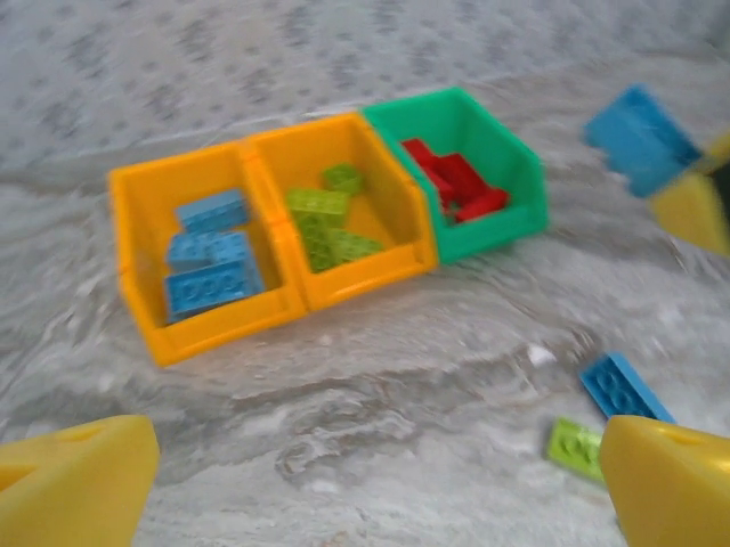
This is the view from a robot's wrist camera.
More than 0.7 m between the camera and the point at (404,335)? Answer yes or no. no
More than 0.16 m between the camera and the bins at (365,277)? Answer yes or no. yes
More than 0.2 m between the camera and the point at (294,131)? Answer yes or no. yes
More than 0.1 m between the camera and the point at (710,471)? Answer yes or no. no
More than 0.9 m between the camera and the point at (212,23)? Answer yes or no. no
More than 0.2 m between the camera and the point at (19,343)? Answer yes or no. yes
